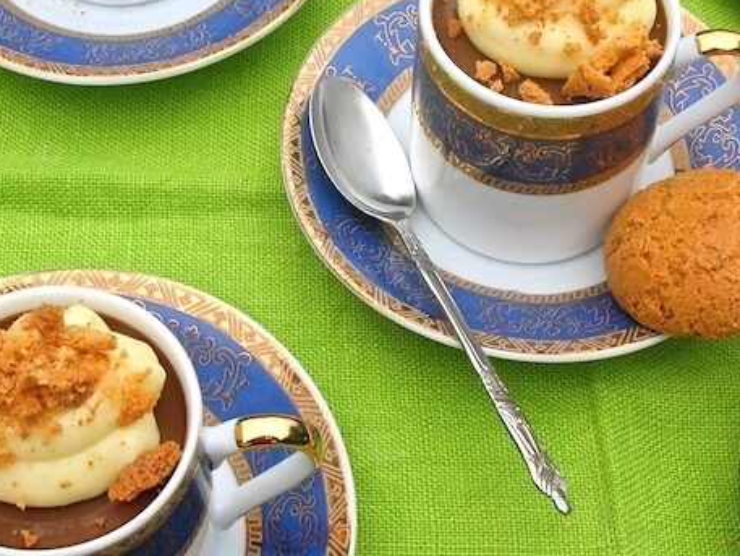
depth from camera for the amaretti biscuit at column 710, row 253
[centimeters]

42.7

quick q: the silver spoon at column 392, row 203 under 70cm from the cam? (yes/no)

Yes.

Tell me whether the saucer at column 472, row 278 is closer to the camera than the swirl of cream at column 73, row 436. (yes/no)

No.

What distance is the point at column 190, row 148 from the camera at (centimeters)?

49.5

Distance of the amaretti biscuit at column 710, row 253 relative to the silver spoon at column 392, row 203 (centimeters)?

7.9

